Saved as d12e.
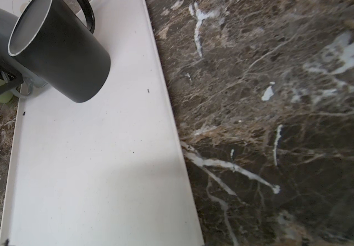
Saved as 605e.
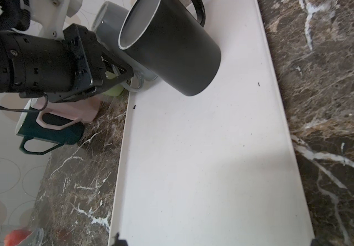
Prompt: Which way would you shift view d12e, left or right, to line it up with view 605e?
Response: right

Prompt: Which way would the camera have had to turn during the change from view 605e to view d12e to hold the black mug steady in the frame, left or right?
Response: left

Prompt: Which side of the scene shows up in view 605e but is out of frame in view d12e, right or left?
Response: left

